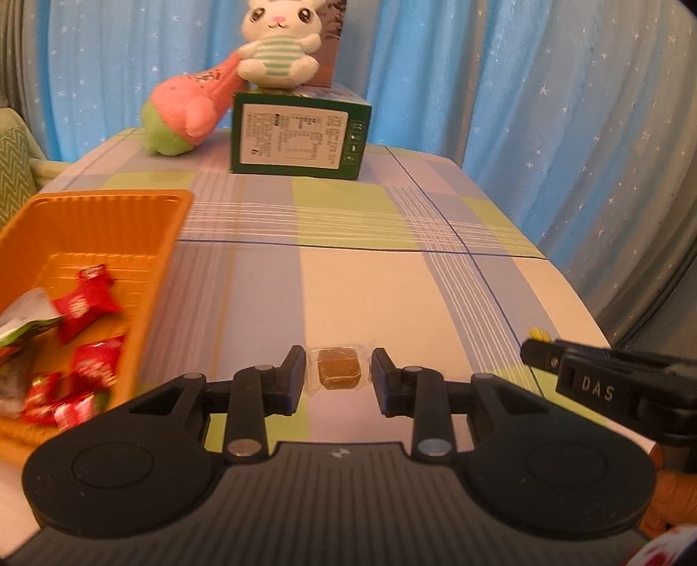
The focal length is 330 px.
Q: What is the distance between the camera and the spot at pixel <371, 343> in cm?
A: 27.4
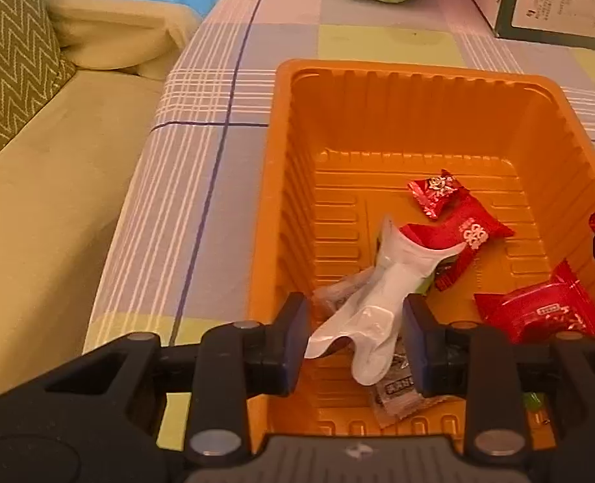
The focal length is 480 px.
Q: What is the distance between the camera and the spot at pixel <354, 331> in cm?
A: 21.9
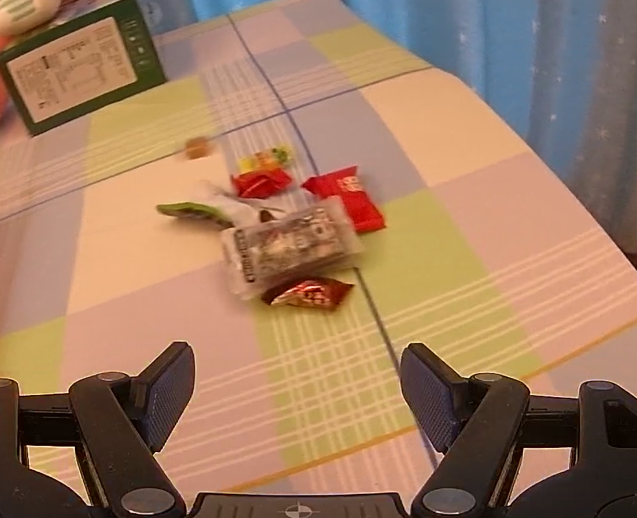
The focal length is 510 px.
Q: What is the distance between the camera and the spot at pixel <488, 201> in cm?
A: 36.7
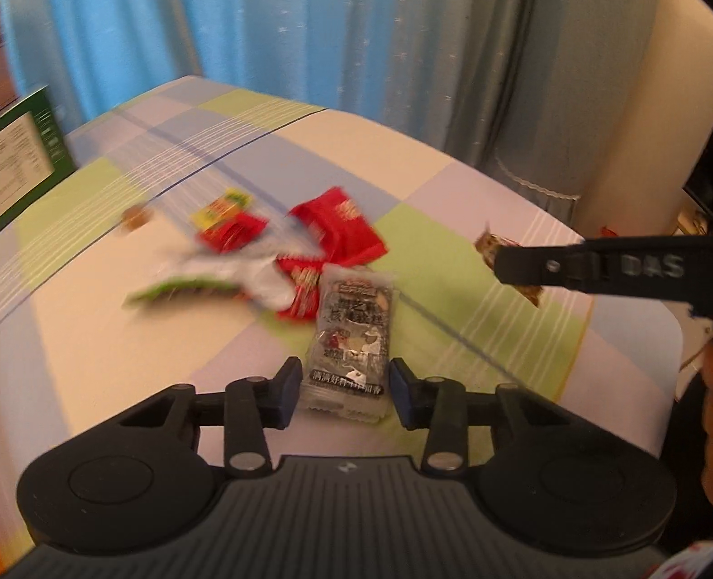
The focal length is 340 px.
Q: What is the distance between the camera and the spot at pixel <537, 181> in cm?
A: 101.0
